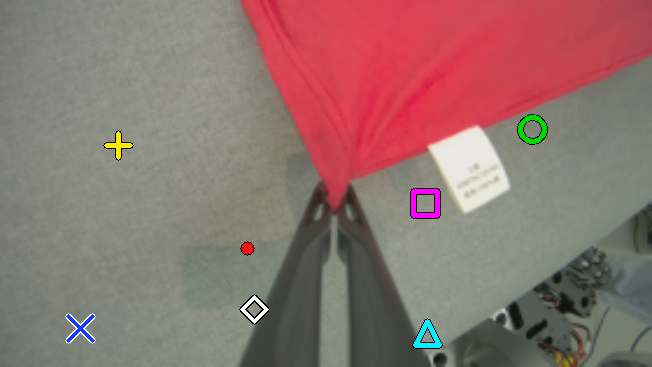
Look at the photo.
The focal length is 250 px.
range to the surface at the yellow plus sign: 161 millimeters
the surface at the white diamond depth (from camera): 180 millimeters
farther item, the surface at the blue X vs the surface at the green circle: The surface at the green circle
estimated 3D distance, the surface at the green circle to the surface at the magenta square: 127 millimeters
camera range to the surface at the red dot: 176 millimeters
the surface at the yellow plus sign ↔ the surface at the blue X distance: 129 millimeters
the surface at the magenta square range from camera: 201 millimeters
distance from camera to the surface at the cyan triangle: 218 millimeters
